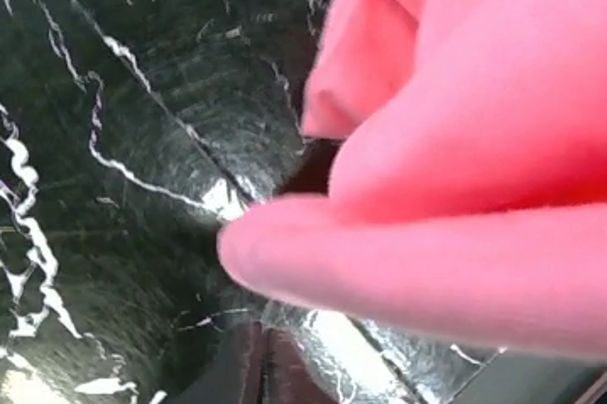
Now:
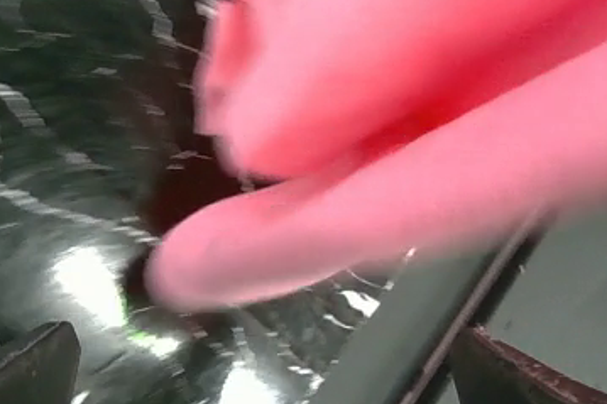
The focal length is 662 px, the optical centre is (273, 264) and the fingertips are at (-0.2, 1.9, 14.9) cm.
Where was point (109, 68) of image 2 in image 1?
[236, 29]
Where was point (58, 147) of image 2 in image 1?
[165, 118]
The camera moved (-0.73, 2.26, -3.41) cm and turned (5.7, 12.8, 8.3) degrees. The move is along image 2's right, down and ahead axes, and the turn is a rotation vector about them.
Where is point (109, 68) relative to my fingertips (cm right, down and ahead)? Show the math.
Match in image 1: (236, 29)
Lens distortion: small
Corrected for the turn = (236, 29) rotated by (-5.7, -12.8, -8.3) degrees = (57, 111)
Shift in x = 57 - 109 = -52 px
Pixels from centre = 57 - 273 = -216 px
Depth = (focal length * move right - pixels from centre * move ahead) / shift = (662 * (-0.73) - (-216) * (-3.41)) / (-52) = (-483.26 - 736.56) / (-52) = -1219.82 / (-52) = 23.5 cm
Right of the camera = (x - centre x) * depth / focal length = (109 - 273) * 23.5 / 662 = -5.8 cm
Down from the camera = (y - centre y) * depth / focal length = (68 - 264) * 23.5 / 662 = -7.0 cm
From the fingertips = (right, down, depth) - fingertips = (-5.8, -7.0, 23.5) - (-0.2, 1.9, 14.9) = (-5.6, -8.9, 8.6) cm
If I closed now, would that point be between the fingertips? no
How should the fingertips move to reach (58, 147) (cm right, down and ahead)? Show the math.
Match in image 1: (165, 118)
Lens distortion: small
Corrected for the turn = (165, 118) rotated by (-5.7, -12.8, -8.3) degrees = (-9, 207)
Shift in x = -9 - 58 = -67 px
Pixels from centre = -9 - 273 = -282 px
Depth = (focal length * move right - pixels from centre * move ahead) / shift = (662 * (-0.73) - (-282) * (-3.41)) / (-67) = (-483.26 - 961.62) / (-67) = -1444.88 / (-67) = 21.6 cm
Right of the camera = (x - centre x) * depth / focal length = (58 - 273) * 21.6 / 662 = -7.0 cm
Down from the camera = (y - centre y) * depth / focal length = (147 - 264) * 21.6 / 662 = -3.8 cm
From the fingertips = (right, down, depth) - fingertips = (-7.0, -3.8, 21.6) - (-0.2, 1.9, 14.9) = (-6.8, -5.7, 6.7) cm
If I closed now, would that point be between the fingertips? no
